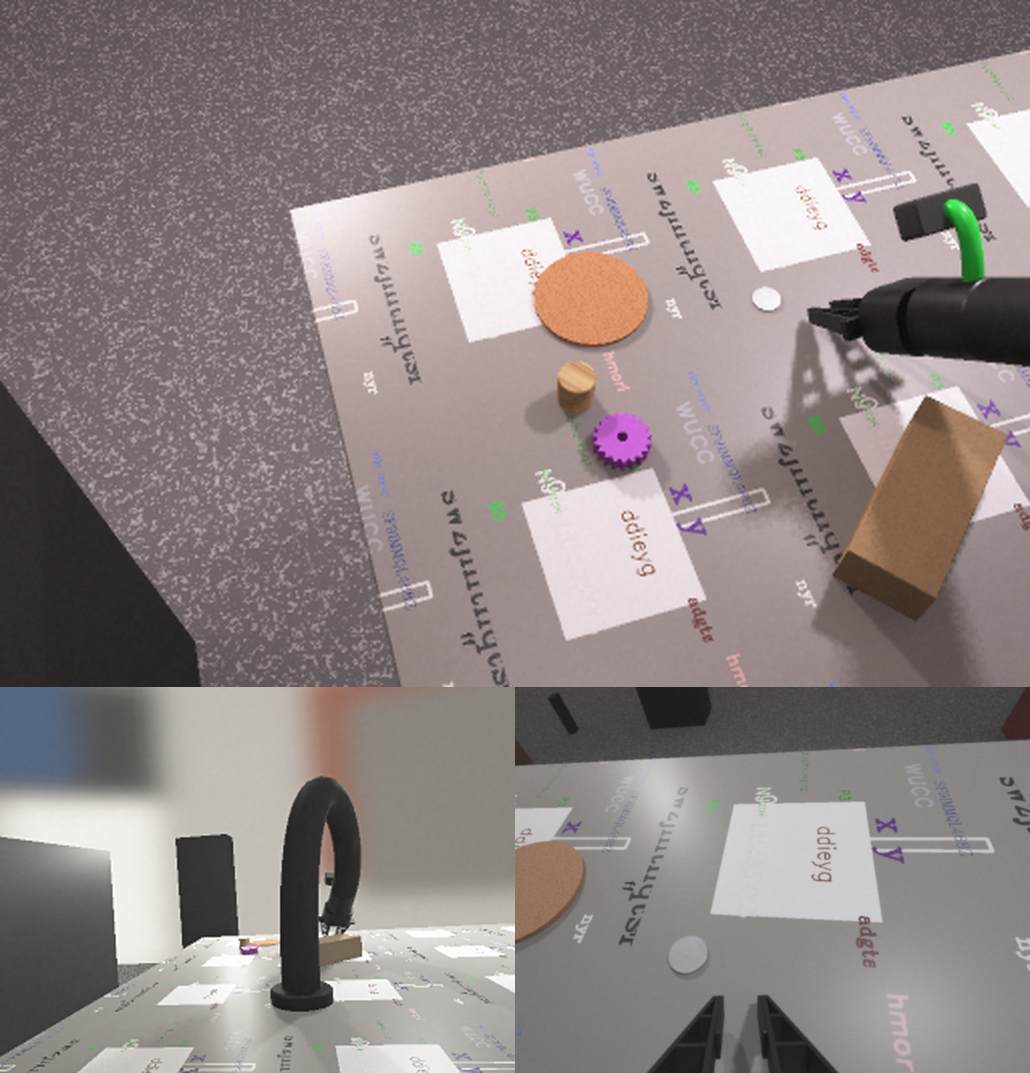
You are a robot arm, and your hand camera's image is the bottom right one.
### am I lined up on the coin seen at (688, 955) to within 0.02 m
no

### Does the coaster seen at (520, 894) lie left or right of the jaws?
Left, judging by the image.

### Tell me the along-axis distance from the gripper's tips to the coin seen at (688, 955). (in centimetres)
2.7 cm in the pointing direction.

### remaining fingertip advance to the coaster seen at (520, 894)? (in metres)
0.074 m forward.

